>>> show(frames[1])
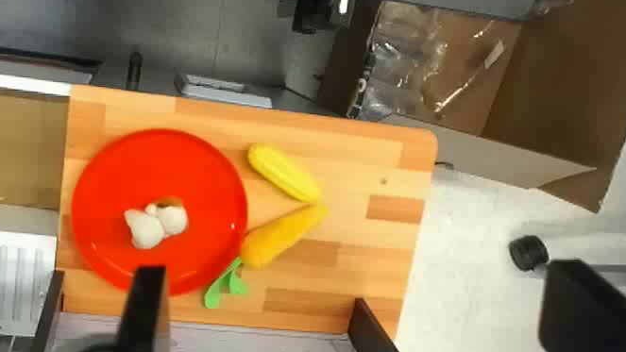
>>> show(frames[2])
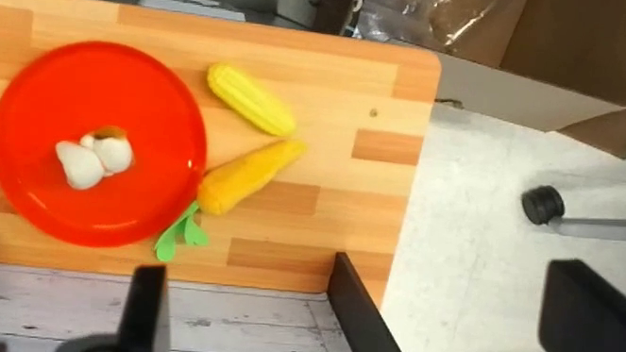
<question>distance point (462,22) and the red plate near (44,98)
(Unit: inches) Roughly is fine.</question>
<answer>~32 in</answer>
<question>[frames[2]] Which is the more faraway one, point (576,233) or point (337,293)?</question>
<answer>Point (576,233)</answer>
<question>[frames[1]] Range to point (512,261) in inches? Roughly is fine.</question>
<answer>~56 in</answer>
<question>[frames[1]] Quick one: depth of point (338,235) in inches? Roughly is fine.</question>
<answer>~30 in</answer>
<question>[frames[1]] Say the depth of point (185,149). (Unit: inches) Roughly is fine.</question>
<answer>~28 in</answer>
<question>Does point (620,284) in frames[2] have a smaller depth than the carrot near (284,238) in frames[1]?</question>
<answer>No</answer>
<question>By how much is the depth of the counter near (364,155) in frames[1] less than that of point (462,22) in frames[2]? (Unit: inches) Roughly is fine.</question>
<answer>18 in</answer>
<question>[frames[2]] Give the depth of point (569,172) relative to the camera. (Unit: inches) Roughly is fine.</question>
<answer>~51 in</answer>
